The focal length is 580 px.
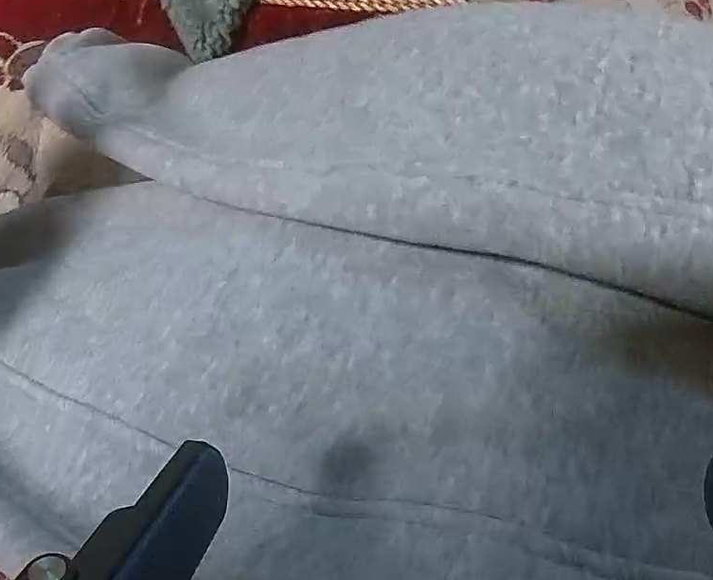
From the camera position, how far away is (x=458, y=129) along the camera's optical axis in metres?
0.186

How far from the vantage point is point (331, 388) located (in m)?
0.170

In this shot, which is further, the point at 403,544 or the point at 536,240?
the point at 536,240

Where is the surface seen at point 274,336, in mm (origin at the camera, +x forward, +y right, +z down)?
(187, -27, 15)

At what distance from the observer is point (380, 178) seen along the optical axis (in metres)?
0.187

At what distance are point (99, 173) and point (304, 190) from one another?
190 mm

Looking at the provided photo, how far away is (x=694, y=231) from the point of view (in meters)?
0.128

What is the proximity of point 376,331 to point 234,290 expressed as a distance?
57 millimetres

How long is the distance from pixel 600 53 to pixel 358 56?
108mm

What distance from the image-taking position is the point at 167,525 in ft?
0.293

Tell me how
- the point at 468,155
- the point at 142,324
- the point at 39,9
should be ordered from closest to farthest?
1. the point at 468,155
2. the point at 142,324
3. the point at 39,9

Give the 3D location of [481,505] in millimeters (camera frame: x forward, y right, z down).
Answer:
(130, 28, 52)

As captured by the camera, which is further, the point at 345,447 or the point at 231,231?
the point at 231,231

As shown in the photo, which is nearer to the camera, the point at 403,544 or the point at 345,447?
the point at 403,544

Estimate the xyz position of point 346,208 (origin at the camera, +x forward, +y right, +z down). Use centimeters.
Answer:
(19.4, -0.4, -2.7)

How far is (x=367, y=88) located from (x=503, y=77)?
0.056 m

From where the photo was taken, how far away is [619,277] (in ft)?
0.472

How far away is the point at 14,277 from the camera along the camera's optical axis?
272mm

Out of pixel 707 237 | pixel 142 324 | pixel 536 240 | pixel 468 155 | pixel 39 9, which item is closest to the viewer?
pixel 707 237

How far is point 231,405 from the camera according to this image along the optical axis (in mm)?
174

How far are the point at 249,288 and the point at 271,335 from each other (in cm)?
2.2

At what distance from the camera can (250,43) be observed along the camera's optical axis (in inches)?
13.87

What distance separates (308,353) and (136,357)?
66 millimetres
